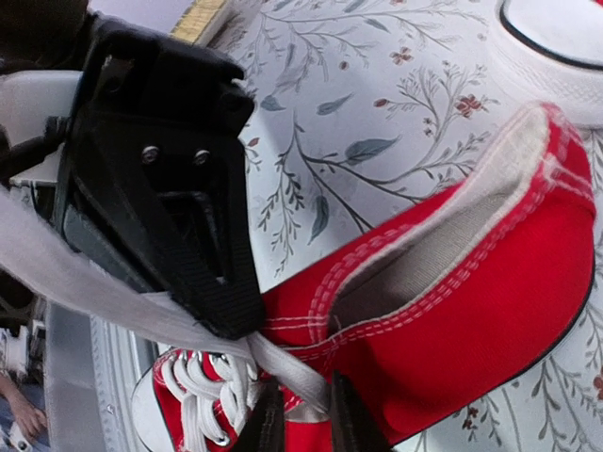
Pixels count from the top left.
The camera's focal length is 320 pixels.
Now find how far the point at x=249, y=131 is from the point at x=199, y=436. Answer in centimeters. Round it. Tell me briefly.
distance from the point at x=199, y=436 to the point at x=249, y=131 is roughly 20 cm

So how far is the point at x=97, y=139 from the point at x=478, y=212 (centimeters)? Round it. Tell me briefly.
A string stretched from the point at x=97, y=139 to the point at x=478, y=212 would measure 10 cm.

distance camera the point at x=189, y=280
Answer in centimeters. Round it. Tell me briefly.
In camera coordinates, the point at x=189, y=280 has a depth of 8 cm.

